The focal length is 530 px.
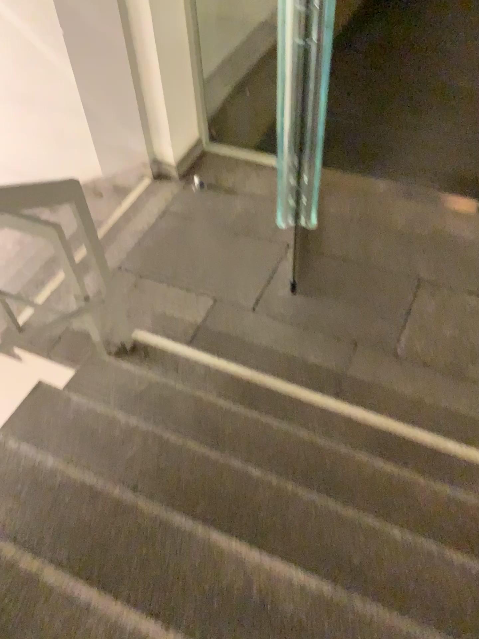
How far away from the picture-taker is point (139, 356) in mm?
2555

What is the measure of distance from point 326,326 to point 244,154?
167 cm

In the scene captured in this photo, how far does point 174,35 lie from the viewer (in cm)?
314

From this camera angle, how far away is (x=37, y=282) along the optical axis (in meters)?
3.51

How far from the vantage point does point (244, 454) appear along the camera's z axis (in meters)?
2.01

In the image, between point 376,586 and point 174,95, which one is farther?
point 174,95

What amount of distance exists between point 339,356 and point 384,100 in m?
2.63

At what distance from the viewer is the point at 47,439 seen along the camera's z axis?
6.14 ft

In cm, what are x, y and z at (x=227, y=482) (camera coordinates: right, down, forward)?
(-4, 56, 177)

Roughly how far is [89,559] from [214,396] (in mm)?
906

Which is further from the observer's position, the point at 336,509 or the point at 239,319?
the point at 239,319

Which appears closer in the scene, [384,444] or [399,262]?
[384,444]

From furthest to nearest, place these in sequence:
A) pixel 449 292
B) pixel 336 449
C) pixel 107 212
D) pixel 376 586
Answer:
pixel 107 212
pixel 449 292
pixel 336 449
pixel 376 586

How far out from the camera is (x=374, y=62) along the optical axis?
475 cm

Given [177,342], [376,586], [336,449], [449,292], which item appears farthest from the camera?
[449,292]

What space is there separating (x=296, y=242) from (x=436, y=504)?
1617 millimetres

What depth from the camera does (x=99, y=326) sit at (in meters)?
2.41

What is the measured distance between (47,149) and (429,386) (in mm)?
3280

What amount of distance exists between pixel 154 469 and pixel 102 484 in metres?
0.25

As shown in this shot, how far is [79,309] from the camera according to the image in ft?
7.78

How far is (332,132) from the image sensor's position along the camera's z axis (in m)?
4.03

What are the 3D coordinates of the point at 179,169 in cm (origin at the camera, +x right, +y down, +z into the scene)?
(-41, -101, 376)

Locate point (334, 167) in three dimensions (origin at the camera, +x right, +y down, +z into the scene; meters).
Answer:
(0.67, -1.02, 3.72)
